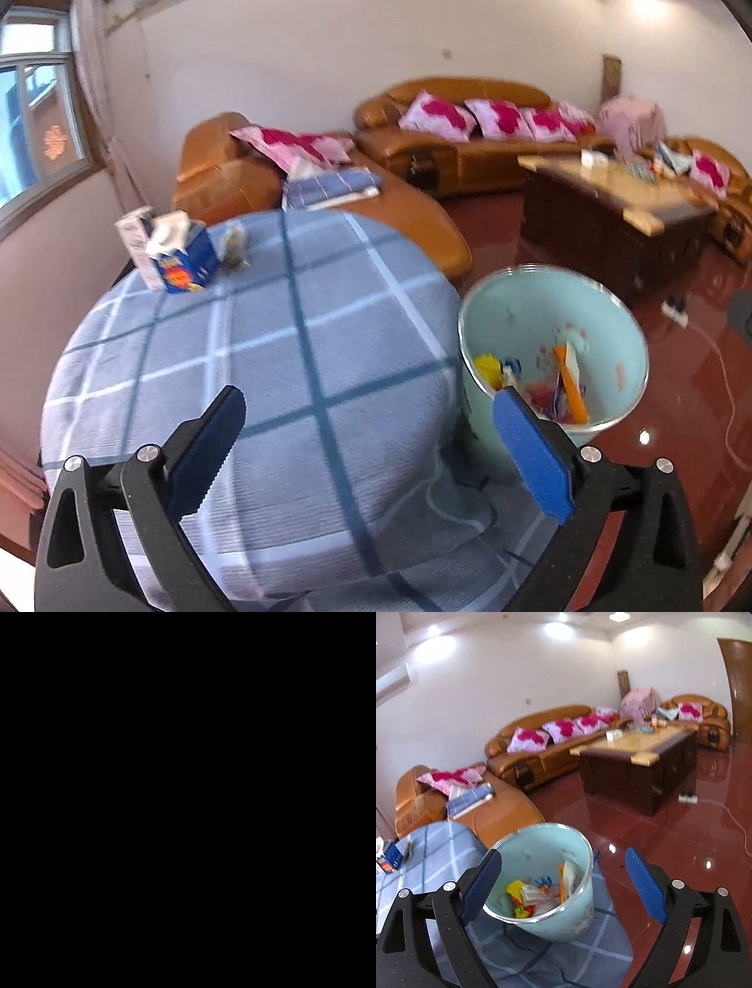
how far is it the surface at (419, 161) to the tissue box @ (177, 254)
Use cm.
The distance is about 165.1 cm.

Which is nearer to us in this shot, the small crumpled scrap @ (232, 246) or the mint trash bin @ (614, 324)?
I'd say the mint trash bin.

Determine whether the tissue box @ (177, 254) is located at a distance greater than 80 cm from the camera.
no

Give me the depth of the surface at (419, 161). Use cm.
About 170.3 cm from the camera.

distance the surface at (400, 557) and the small crumpled scrap @ (232, 246)
Use cm.
About 45.7 cm, straight-line.

Camera-wise, the surface at (546, 350) or the surface at (398, 39), which is closer?
The surface at (546, 350), by the look of it.

